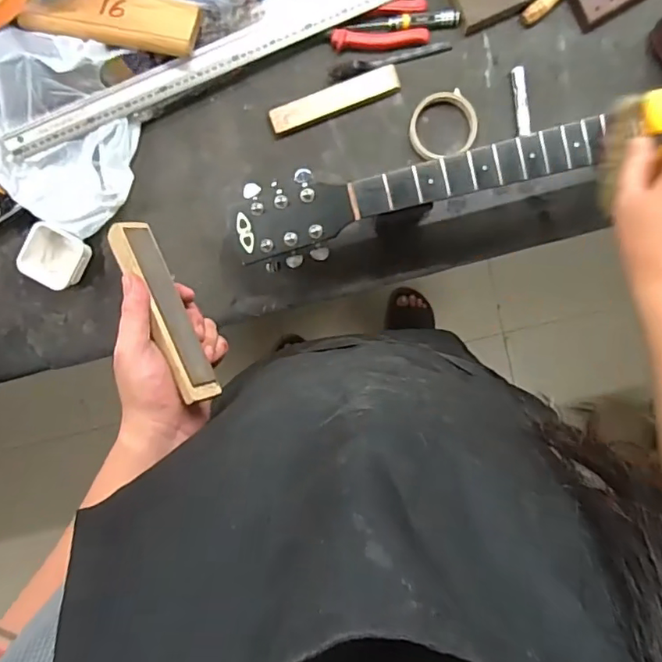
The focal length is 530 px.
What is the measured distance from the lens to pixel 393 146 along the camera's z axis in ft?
2.335

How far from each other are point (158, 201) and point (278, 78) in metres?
0.228

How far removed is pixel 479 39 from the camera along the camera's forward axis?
69.9 cm

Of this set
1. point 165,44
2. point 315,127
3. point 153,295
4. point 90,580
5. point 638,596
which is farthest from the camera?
point 315,127

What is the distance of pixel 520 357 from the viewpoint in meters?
1.454

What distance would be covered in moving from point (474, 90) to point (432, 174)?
0.186 meters

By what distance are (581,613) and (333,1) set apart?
2.345 ft

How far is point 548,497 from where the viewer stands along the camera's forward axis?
10.21 inches

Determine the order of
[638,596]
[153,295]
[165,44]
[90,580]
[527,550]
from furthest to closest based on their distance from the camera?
[165,44]
[153,295]
[90,580]
[527,550]
[638,596]

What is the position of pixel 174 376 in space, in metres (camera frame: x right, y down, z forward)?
(-0.133, 0.039, 0.455)

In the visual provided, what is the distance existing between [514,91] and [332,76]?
9.44 inches

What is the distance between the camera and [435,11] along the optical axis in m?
0.684

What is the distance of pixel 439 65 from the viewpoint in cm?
70.0

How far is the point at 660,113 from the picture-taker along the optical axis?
0.489 m

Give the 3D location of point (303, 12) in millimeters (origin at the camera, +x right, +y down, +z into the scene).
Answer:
(-35, -406, 679)

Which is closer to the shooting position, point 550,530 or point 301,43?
point 550,530

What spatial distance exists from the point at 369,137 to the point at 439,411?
1.656 ft

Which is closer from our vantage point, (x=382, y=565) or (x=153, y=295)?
(x=382, y=565)

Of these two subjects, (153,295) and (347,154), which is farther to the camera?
(347,154)

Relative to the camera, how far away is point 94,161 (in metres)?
0.695

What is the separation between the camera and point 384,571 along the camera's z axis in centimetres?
17.3

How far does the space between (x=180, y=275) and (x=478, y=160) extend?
0.420m

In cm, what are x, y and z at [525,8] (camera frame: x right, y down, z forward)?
(25.1, -41.4, 68.7)
